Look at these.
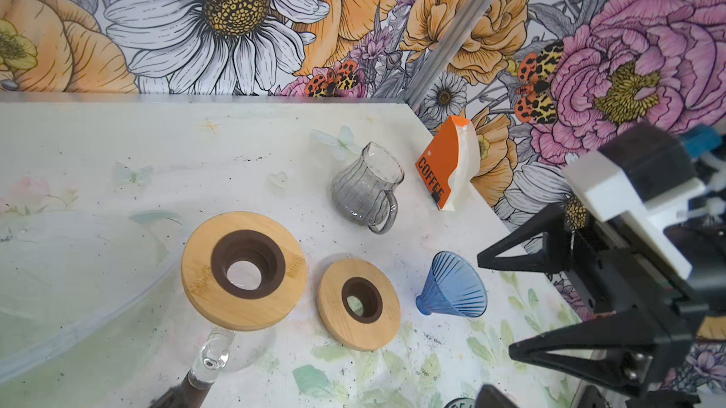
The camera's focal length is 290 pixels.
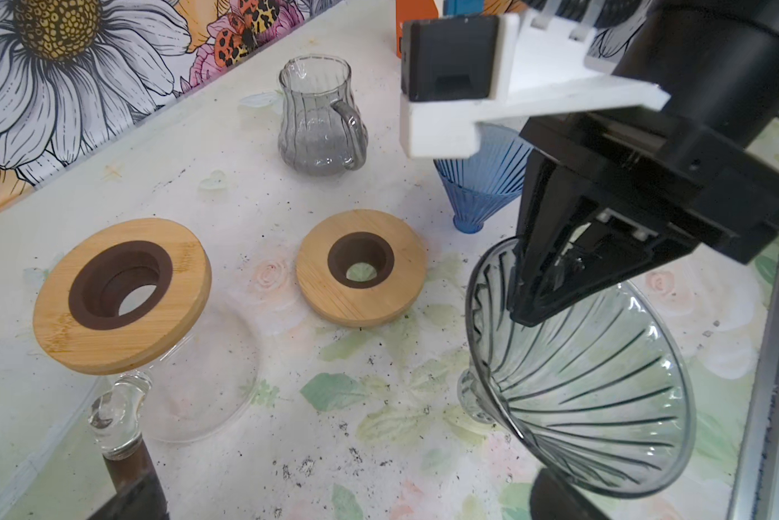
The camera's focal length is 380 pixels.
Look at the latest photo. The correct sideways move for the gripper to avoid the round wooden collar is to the right.
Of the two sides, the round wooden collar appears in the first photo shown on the left.
